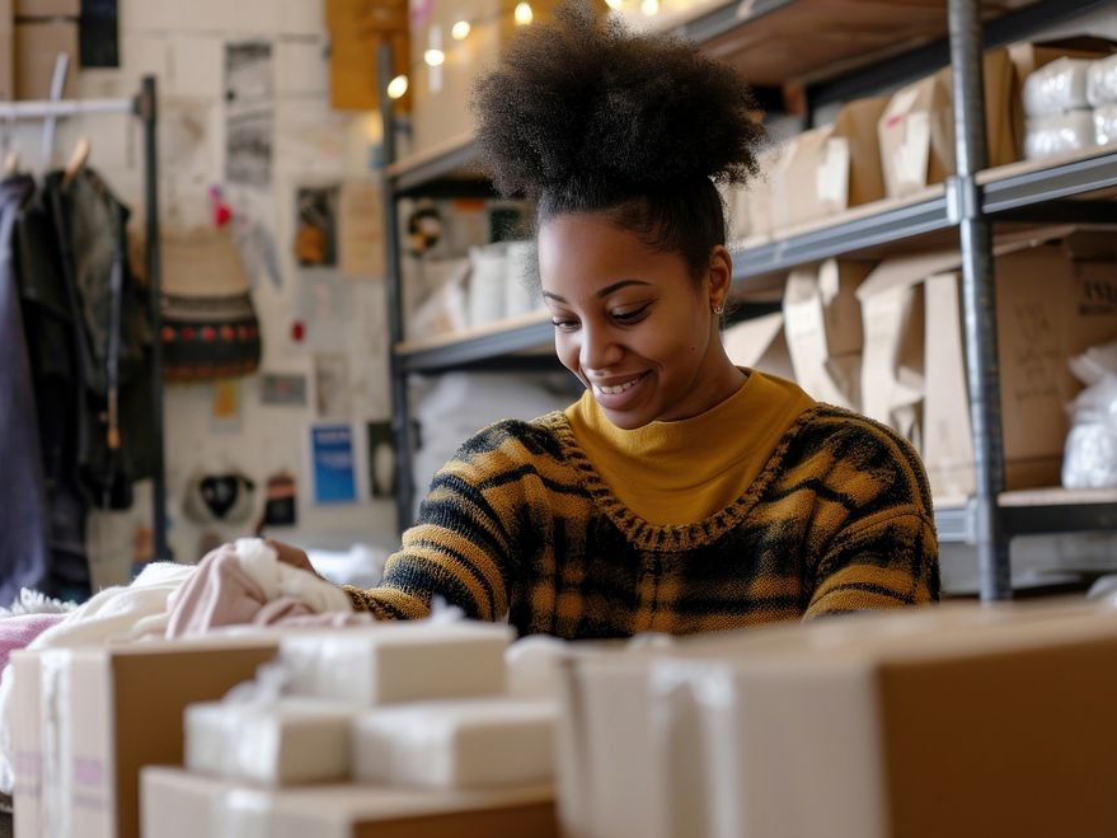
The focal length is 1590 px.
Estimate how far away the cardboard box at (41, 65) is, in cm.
406.2
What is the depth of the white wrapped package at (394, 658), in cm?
73.0
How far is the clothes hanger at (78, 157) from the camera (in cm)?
379.1
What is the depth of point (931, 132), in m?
2.459
